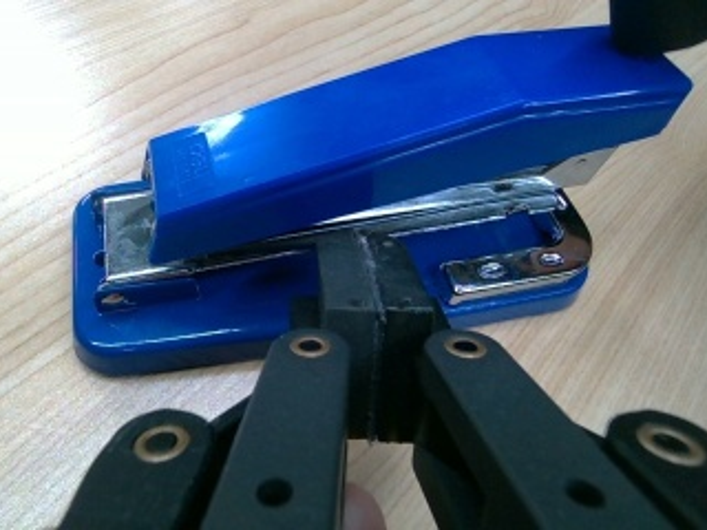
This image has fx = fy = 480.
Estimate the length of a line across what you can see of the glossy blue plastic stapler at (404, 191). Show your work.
Real span: about 13.0 cm
Edge pixels: (76, 240), (601, 162)
Span in pixels = sqrt((601 - 76)^2 + (240 - 162)^2) = 531 px
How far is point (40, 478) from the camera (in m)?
0.094
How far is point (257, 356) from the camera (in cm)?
11.2
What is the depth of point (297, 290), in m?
0.107
